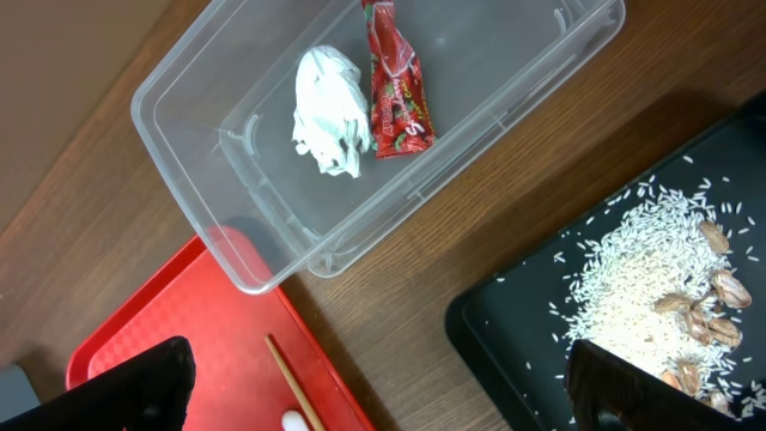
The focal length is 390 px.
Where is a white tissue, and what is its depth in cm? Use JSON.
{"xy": [330, 109], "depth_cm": 31.9}
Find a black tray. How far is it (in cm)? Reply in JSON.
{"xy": [500, 323], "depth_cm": 30.5}
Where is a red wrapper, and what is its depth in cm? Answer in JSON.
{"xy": [402, 129], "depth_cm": 31.1}
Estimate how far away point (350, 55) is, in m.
0.34
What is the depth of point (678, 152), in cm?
26.5
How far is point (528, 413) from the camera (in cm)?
29.8
